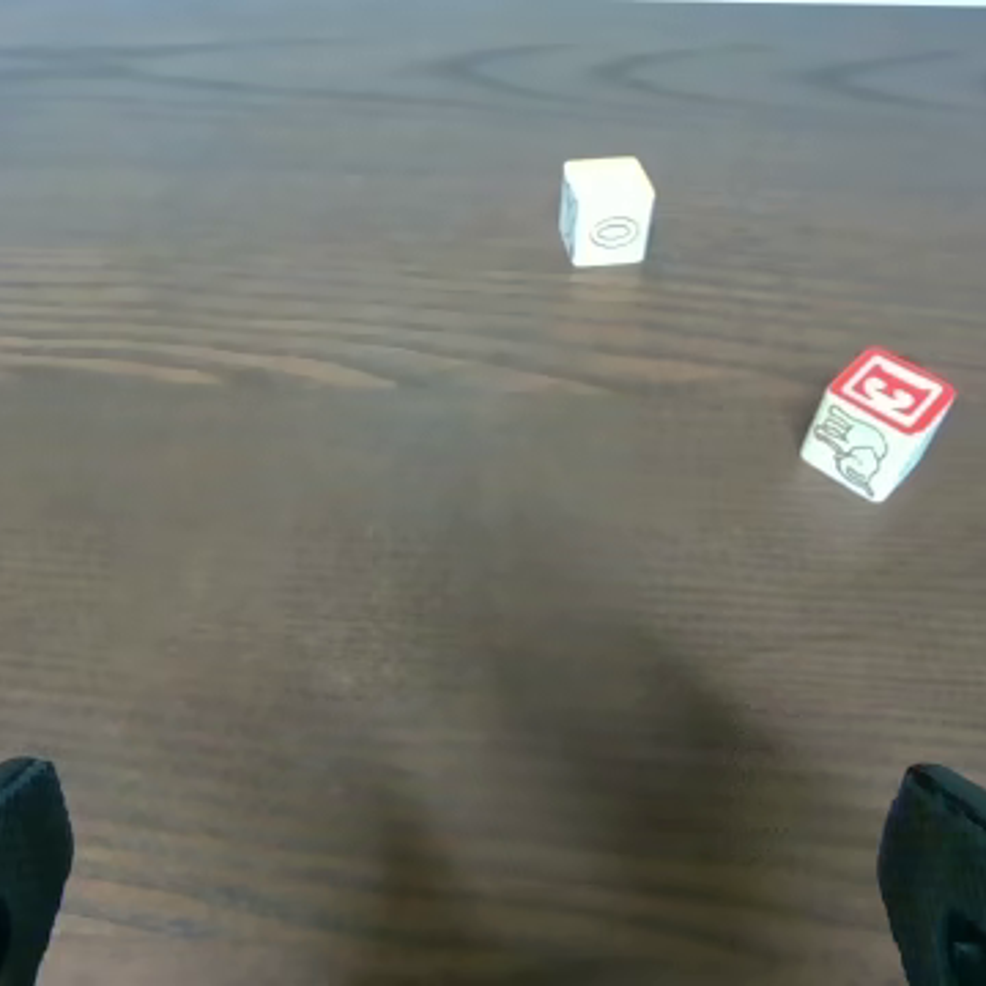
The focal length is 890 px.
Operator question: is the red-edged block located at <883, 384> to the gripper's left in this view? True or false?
False.
